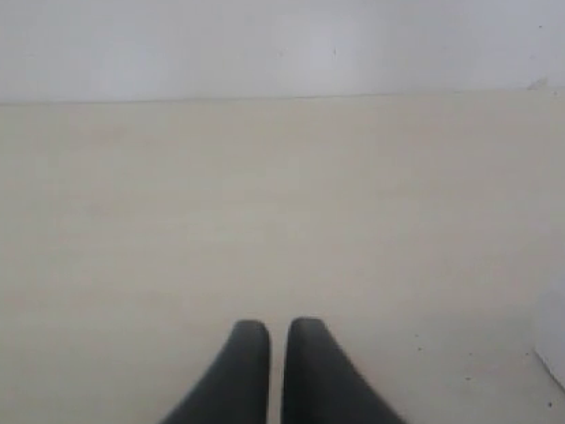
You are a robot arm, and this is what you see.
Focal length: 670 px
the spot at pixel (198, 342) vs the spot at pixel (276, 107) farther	the spot at pixel (276, 107)
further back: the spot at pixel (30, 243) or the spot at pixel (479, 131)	the spot at pixel (479, 131)
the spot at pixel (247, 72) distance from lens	20.4 inches
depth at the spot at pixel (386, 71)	20.8 inches
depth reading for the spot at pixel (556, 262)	13.4 inches
